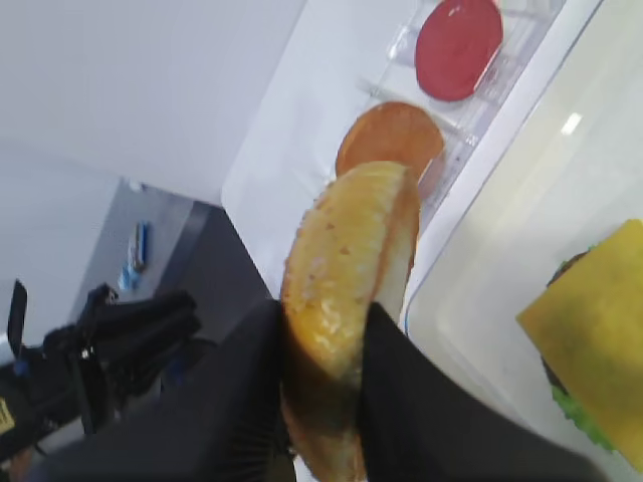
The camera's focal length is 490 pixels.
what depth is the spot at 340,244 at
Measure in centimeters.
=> ~11.2cm.
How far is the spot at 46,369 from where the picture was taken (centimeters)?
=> ~36.6cm.
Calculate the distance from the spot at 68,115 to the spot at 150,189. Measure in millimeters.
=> ~432mm.
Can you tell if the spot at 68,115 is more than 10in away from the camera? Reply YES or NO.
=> YES.
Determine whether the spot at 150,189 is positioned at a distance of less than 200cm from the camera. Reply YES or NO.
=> YES.
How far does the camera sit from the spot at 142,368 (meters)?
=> ~0.391m.
